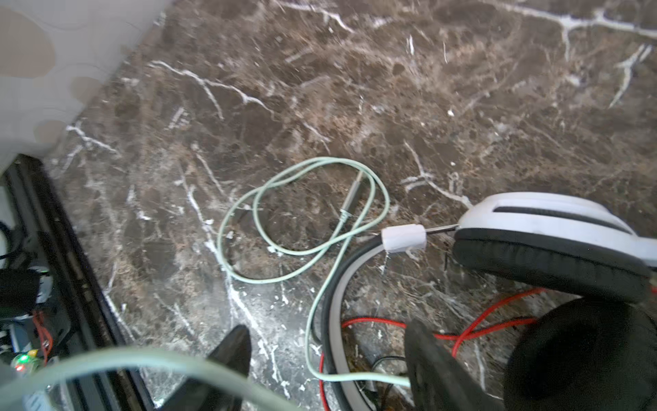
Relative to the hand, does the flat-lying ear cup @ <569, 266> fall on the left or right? right
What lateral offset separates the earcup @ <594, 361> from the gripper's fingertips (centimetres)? Just about 14 centimeters right.
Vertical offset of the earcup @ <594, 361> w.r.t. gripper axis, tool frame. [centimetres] You need 4 centimeters down.
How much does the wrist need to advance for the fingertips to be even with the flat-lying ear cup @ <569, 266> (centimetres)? The flat-lying ear cup @ <569, 266>: 3 centimeters.
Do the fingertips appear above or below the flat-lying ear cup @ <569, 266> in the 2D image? The fingertips appear below the flat-lying ear cup @ <569, 266> in the 2D image.
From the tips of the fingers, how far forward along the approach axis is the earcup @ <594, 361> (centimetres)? Roughly 1 centimeter.
